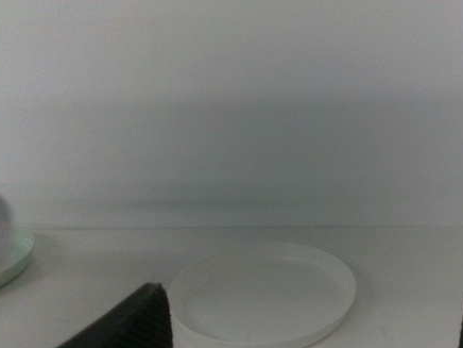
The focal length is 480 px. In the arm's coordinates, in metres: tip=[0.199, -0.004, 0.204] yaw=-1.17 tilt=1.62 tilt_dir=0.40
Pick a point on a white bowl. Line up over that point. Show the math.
White bowl: at (262, 295)
Spot straight below the gripper: below the picture
Gap right in the picture ≈ -0.043 m
Gap up in the picture ≈ 0.341 m
Picture right, in the arm's axes = (cos(yaw), sin(yaw)) = (cos(-1.17), sin(-1.17)) = (0.390, -0.921)
Picture up, in the arm's axes = (-sin(yaw), cos(yaw)) = (0.921, 0.390)
Move = gap right × picture right + gap up × picture up = -0.043 × (0.390, -0.921) + 0.341 × (0.921, 0.390) = (0.297, 0.173) m
Goal = tip + move = (0.199, -0.004) + (0.297, 0.173) = (0.496, 0.169) m
Distance to move = √(0.297² + 0.173²) = 0.344 m
Lined up before the move (within 0.02 m)? 0.344 ≥ 0.02, so no
